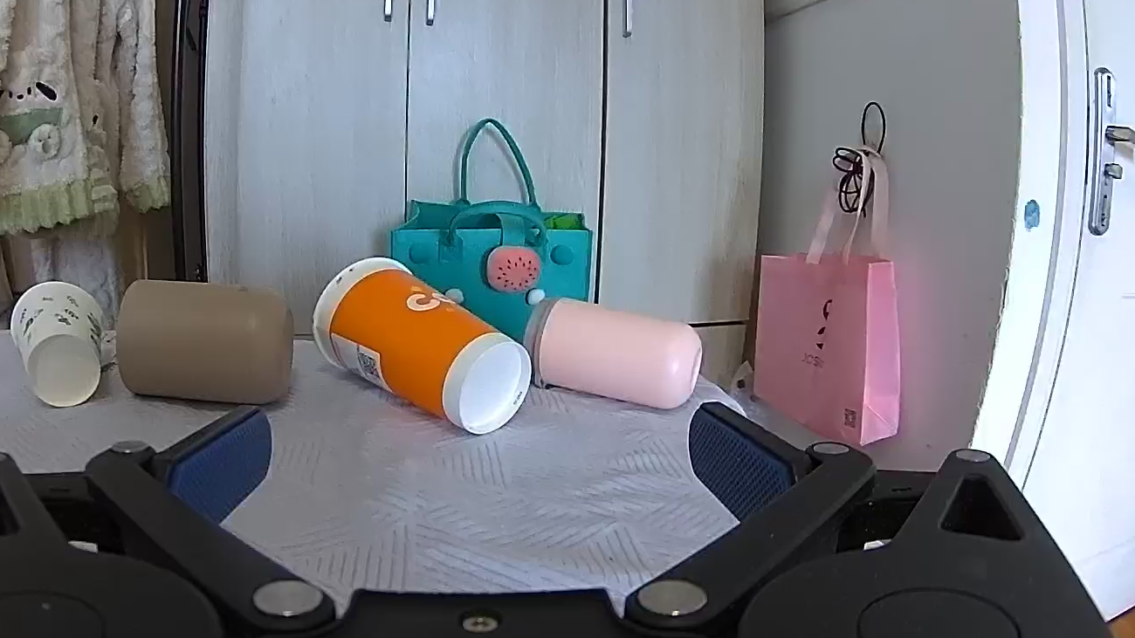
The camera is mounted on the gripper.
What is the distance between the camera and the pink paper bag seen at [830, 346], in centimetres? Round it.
Approximately 89 cm.
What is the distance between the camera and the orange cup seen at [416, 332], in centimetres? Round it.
Approximately 38 cm.
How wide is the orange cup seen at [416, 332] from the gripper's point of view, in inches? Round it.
Around 3 in, I'd say.
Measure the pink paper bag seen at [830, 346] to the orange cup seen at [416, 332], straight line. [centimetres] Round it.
That's roughly 77 cm.
